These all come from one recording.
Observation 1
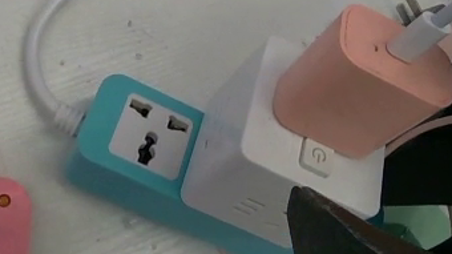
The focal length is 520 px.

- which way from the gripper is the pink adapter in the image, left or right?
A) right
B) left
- A
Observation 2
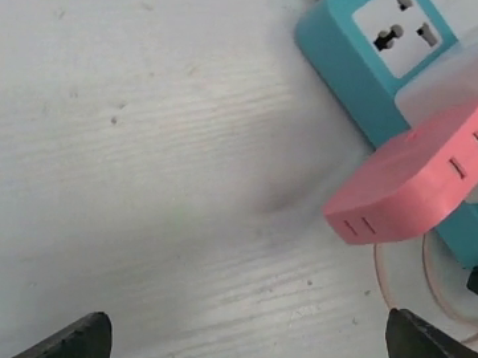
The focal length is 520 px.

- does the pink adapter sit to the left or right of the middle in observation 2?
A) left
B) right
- B
